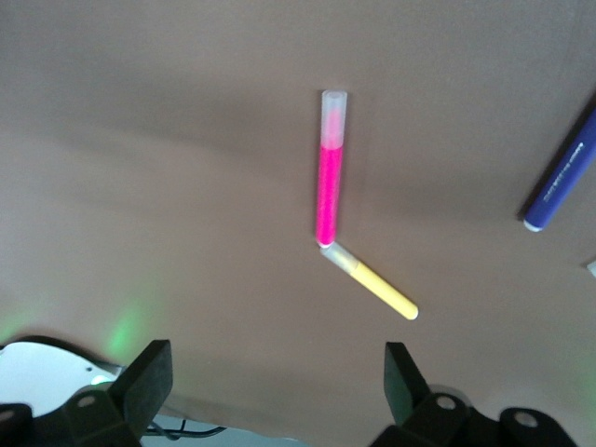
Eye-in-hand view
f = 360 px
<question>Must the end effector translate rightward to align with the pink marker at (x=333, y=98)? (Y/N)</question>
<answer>Y</answer>
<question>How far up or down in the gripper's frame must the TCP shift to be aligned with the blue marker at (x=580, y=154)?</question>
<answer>0.103 meters up</answer>
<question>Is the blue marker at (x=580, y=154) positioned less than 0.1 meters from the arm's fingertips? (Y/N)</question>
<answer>N</answer>
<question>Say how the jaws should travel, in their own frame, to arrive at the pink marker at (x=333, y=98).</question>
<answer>0.031 meters to the right, then 0.137 meters up, then 0.074 meters forward</answer>
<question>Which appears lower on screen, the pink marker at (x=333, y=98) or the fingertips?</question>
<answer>the fingertips</answer>
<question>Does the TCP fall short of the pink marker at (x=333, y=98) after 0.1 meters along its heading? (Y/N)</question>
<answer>N</answer>
